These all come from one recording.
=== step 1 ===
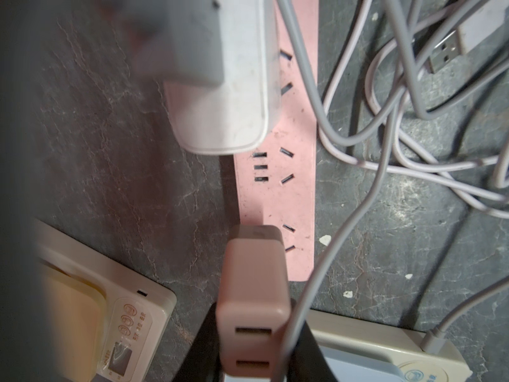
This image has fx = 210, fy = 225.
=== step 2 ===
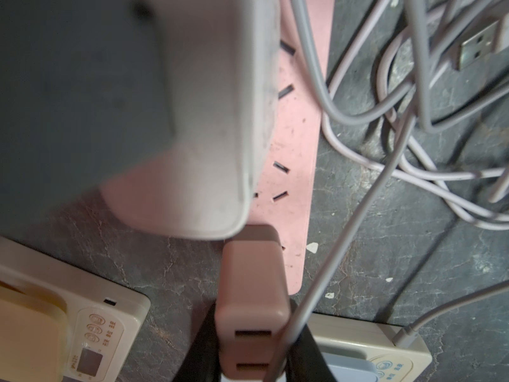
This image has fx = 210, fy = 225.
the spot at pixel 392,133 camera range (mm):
111
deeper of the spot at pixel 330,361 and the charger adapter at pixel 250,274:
spot at pixel 330,361
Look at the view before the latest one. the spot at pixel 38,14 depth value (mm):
135
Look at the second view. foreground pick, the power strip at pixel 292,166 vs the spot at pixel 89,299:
power strip at pixel 292,166
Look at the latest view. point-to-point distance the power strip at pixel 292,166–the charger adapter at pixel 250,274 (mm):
45
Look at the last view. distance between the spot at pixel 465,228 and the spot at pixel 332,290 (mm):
93
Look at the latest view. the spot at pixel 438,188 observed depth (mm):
121
